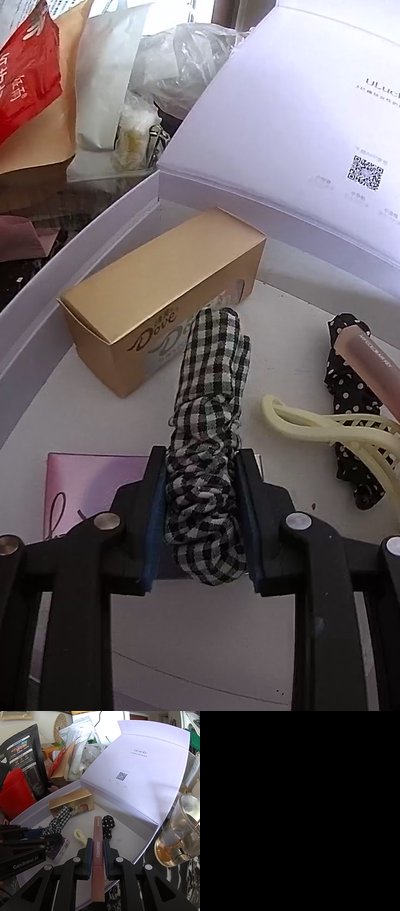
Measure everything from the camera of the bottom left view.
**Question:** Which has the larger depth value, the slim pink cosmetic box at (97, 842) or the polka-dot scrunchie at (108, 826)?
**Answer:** Farther: the polka-dot scrunchie

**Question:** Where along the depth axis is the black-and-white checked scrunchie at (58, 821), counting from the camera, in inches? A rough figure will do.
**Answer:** The black-and-white checked scrunchie at (58, 821) sits about 6 in away.

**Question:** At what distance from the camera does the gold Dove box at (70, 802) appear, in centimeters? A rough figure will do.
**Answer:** About 19 cm from the camera.

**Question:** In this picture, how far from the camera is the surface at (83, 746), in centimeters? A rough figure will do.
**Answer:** It's roughly 25 cm from the lens.

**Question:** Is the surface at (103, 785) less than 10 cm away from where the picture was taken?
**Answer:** Nope.

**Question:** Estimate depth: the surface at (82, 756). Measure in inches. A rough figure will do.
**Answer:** 10 in from the camera.

